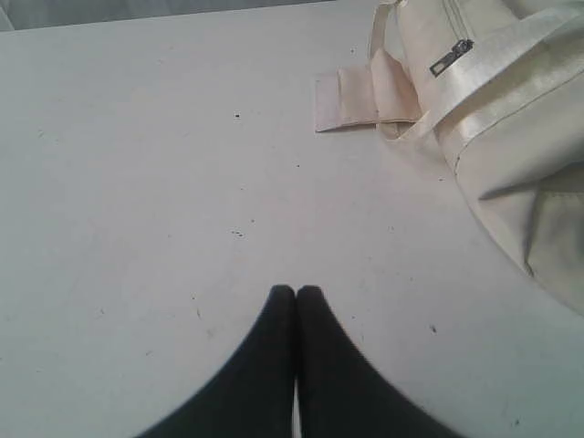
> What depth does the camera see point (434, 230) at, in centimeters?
Point (434, 230) sits about 31cm away.
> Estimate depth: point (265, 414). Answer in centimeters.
6cm, roughly.
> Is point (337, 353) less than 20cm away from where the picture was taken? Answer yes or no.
Yes.
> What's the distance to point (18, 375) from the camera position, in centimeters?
It's roughly 25cm from the lens.
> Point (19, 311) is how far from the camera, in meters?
Its depth is about 0.28m.
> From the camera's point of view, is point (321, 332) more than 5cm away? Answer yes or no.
Yes.
